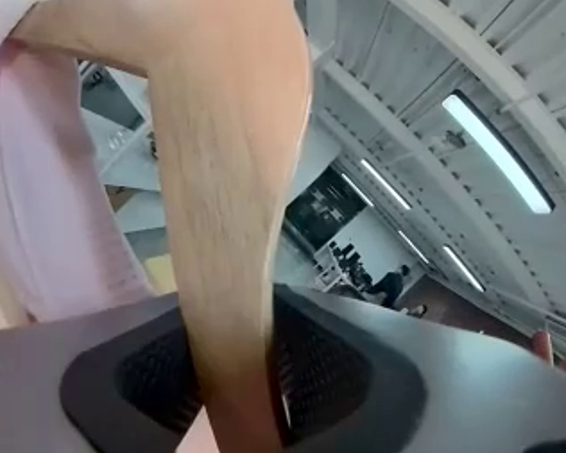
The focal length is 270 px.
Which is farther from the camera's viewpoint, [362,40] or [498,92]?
[362,40]

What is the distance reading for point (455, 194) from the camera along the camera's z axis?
3.281 metres

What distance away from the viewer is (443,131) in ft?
8.627

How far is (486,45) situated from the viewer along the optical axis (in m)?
1.298

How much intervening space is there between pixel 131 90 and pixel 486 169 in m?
3.228

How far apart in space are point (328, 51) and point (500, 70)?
195.3 cm

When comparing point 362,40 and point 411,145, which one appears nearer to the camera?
point 362,40

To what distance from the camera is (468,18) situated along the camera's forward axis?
4.100ft

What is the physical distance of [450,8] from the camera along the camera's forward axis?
4.182ft

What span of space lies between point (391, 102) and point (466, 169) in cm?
118.7

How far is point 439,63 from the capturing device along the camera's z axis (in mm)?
1814

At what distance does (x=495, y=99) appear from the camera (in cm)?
166.5

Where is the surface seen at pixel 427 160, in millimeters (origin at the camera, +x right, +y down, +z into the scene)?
(1850, -753, 3226)

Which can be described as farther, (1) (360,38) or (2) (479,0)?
(1) (360,38)

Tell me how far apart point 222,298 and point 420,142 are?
370.3 centimetres

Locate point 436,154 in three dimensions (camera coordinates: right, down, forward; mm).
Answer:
(1956, -805, 3169)

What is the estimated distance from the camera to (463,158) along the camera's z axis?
2.734 metres

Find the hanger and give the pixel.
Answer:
(214,153)
